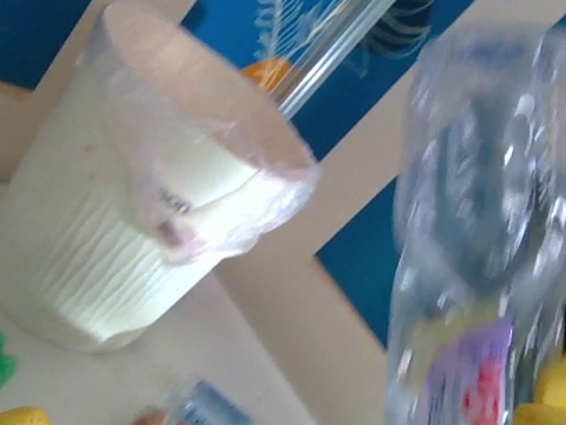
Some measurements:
Give me the depth of the spot at pixel x=132, y=121.

Roughly 43.2 centimeters.

Does the spot at pixel x=341, y=311 fall at a range of less than 50 centimeters from the camera? Yes or no?

No.

distance camera the spot at pixel x=500, y=379

Roughly 16.8 centimeters.

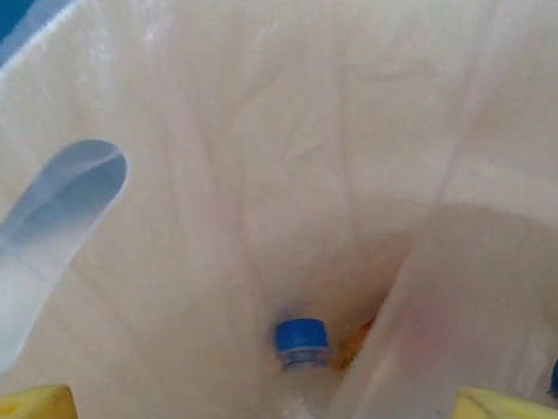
Give me the depth of the spot at pixel x=138, y=124.

Roughly 14.3 centimeters.

Does the spot at pixel x=115, y=342 fall at a range of less than 30 centimeters from the camera? Yes or no?

Yes.

distance camera the spot at pixel x=311, y=122

Roughly 16.3 centimeters.

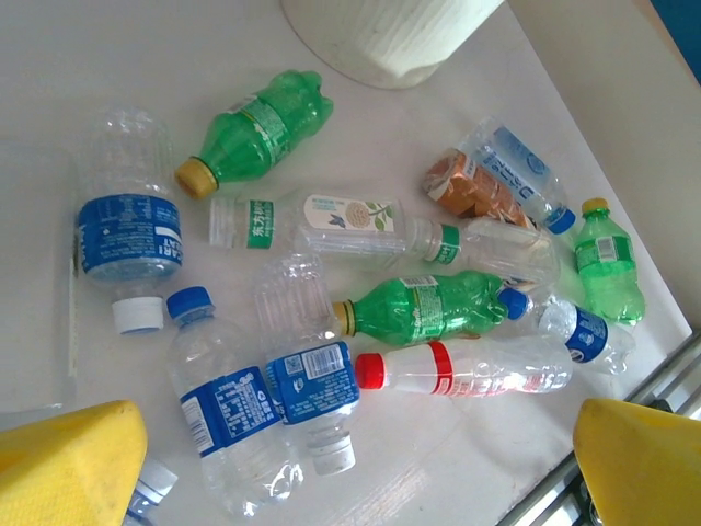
Give me the depth of the spot at pixel x=183, y=72.

Roughly 40.1 centimeters.

Does the spot at pixel x=85, y=502 fall at a range of less than 5.7 centimeters from the camera? Yes or no?

No.

distance camera the spot at pixel x=194, y=351

Roughly 29.3 centimeters.

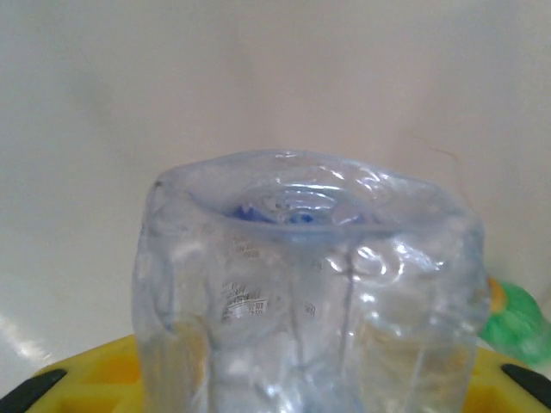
Give me the depth of the spot at pixel x=500, y=268.

Roughly 36.8 centimeters.

Does the spot at pixel x=435, y=121 fall at a range of less than 14 centimeters from the camera? Yes or no?

No.

distance camera the spot at pixel x=353, y=178

Roughly 22.8 centimeters.

